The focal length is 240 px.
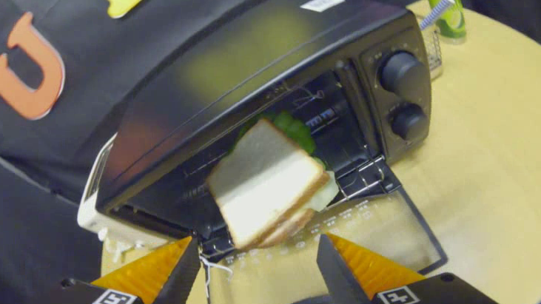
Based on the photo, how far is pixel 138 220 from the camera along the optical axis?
21.7cm

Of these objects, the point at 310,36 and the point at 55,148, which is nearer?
the point at 310,36

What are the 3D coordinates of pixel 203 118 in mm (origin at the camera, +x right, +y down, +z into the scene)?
(-44, -25, 151)

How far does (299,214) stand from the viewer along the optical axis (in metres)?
0.181

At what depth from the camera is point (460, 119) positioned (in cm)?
22.4

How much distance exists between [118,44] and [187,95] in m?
0.395

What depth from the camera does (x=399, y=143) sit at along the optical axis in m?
0.214

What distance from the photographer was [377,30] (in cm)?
12.1

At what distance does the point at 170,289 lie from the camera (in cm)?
8.3

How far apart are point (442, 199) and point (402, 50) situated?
0.173 metres

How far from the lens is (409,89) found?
0.498 feet

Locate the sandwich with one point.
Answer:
(267, 184)

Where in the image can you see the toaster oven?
[251, 99]

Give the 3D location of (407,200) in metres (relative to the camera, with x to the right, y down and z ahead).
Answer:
(0.146, 0.059, 0.217)

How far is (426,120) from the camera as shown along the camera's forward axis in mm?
176

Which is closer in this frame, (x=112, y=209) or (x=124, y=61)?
(x=112, y=209)

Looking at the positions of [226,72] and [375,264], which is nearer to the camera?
[375,264]

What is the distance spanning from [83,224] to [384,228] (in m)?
0.411

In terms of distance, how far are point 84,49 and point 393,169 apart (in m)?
0.653
